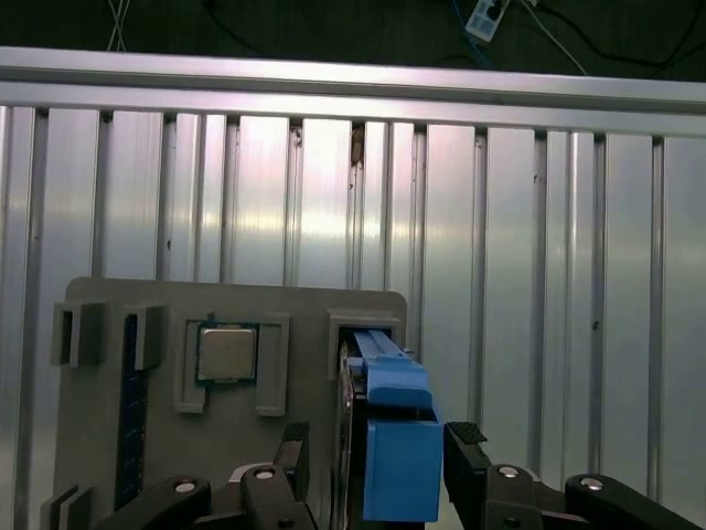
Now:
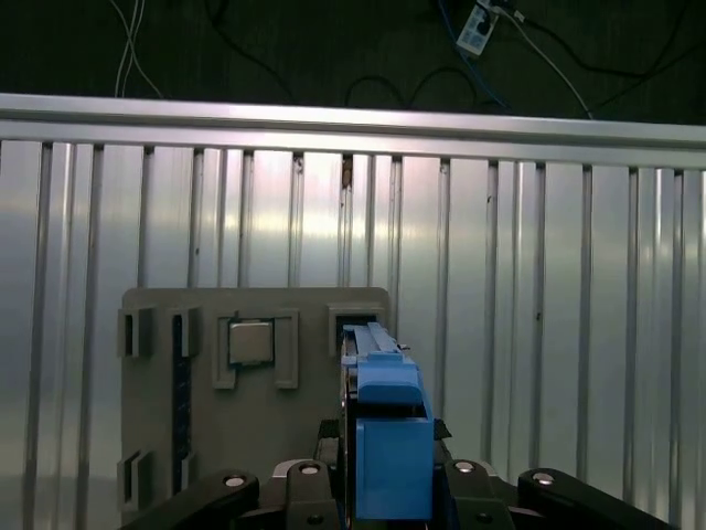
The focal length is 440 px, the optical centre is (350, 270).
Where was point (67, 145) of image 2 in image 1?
[3, 108]
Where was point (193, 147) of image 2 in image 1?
[163, 112]
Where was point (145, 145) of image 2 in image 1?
[101, 109]
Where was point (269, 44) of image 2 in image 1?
[266, 30]
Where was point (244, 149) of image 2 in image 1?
[227, 115]
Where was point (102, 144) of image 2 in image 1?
[46, 107]
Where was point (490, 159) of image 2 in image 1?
[536, 129]
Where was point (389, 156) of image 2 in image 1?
[411, 124]
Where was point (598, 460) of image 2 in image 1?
[675, 510]
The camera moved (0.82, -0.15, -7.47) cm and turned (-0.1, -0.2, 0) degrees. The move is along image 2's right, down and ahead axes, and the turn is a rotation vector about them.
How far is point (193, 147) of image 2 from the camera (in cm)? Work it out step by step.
Match in image 1: (163, 112)
Lens distortion: small
Corrected for the turn = (163, 112) rotated by (0.1, 0.2, 0) degrees = (165, 111)
Parallax in y = 111 − 147 = -36 px
Pixels from centre = 111 − 270 = -159 px
Depth = (focal length × move down − pixels from centre × move ahead) ÷ parallax = (440 × (-0.15) − (-159) × (-7.47)) ÷ (-36) = (-66 − 1187.73) ÷ (-36) = -1253.73 ÷ (-36) = 34.8 cm
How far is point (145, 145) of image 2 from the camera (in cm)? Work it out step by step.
Match in image 1: (101, 109)
Lens distortion: small
Corrected for the turn = (101, 109) rotated by (0.1, 0.2, 0) degrees = (103, 108)
Parallax in x = 103 − 145 = -42 px
Pixels from centre = 103 − 350 = -247 px
Depth = (focal length × move right − pixels from centre × move ahead) ÷ parallax = (440 × 0.82 − (-247) × (-7.47)) ÷ (-42) = (360.8 − 1845.09) ÷ (-42) = -1484.29 ÷ (-42) = 35.3 cm
